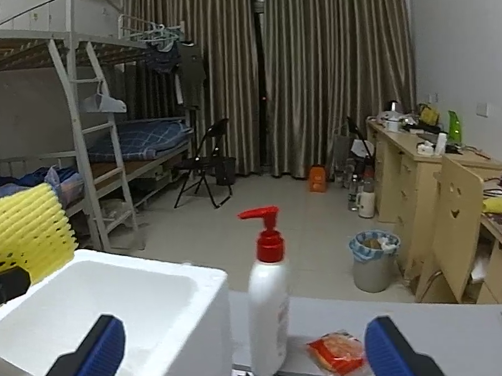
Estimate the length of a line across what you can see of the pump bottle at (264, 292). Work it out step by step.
Physical span ≈ 4.2 cm
Endpoints: (248, 294), (289, 290)
Apparent span = √((289 − 248)² + (294 − 290)²) = 41 px
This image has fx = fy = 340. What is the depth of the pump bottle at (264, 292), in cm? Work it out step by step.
Depth = focal length × physical span ÷ apparent span = 340 × 4.2 ÷ 41 = 34.8 cm
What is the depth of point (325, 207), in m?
2.95
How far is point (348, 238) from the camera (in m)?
2.37
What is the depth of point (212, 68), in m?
3.54
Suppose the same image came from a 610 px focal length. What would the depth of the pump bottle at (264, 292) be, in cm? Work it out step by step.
Depth = focal length × physical span ÷ apparent span = 610 × 4.2 ÷ 41 = 62.5 cm
